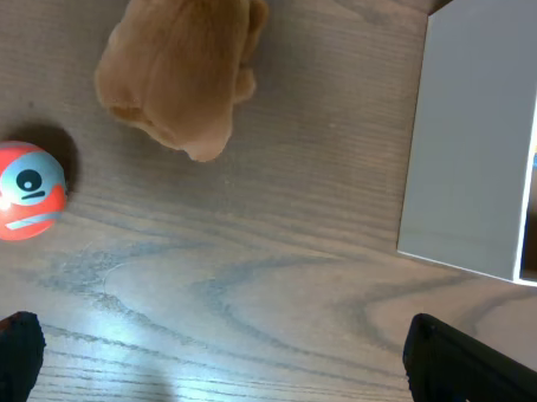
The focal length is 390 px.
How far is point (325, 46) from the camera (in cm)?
28.7
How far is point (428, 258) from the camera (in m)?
0.261
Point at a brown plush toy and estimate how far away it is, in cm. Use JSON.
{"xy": [174, 78], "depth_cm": 20.0}
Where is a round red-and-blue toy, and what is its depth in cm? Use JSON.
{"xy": [11, 179], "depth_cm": 20.6}
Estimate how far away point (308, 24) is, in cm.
28.5
